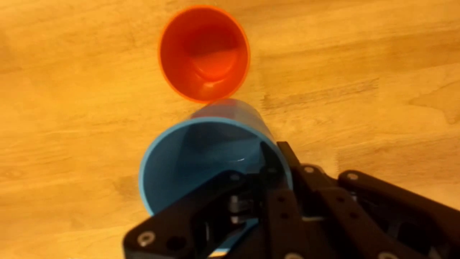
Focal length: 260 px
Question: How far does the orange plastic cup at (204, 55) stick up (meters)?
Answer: I'd say 0.080 meters.

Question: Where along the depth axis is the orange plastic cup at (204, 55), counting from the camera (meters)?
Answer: Approximately 0.291 meters.

